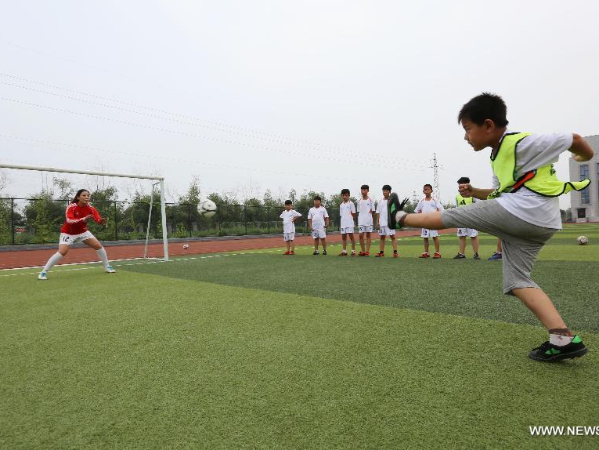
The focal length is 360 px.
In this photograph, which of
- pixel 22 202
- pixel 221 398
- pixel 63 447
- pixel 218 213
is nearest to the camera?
pixel 63 447

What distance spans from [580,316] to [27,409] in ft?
14.1

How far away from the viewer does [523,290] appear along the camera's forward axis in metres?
2.39

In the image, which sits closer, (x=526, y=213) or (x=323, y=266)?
(x=526, y=213)

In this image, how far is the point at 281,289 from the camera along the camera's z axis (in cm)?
526

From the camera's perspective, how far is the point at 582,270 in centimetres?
613

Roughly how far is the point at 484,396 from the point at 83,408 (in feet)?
7.00

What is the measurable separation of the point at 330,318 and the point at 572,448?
2247 millimetres

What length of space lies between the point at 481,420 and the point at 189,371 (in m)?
1.71

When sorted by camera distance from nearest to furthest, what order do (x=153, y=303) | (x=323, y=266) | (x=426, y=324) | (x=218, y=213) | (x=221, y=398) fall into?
(x=221, y=398)
(x=426, y=324)
(x=153, y=303)
(x=323, y=266)
(x=218, y=213)

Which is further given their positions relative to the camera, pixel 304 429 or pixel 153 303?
pixel 153 303

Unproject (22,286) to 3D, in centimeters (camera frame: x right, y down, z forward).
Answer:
(-490, 109, 633)

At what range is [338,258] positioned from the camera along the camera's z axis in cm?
1016

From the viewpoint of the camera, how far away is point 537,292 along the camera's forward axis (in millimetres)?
2376

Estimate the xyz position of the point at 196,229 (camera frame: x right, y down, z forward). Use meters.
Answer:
(-7.31, 0.32, 25.55)

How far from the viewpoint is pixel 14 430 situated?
5.63 ft

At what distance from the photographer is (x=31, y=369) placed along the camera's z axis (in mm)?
2487

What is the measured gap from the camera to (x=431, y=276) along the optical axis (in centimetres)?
608

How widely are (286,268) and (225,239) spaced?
1874 centimetres

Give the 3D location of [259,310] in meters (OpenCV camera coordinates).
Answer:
(-0.45, 0.95, 4.02)

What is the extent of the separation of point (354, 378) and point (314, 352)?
0.51 meters

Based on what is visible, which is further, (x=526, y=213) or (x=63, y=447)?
(x=526, y=213)

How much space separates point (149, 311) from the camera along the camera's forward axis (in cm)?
412
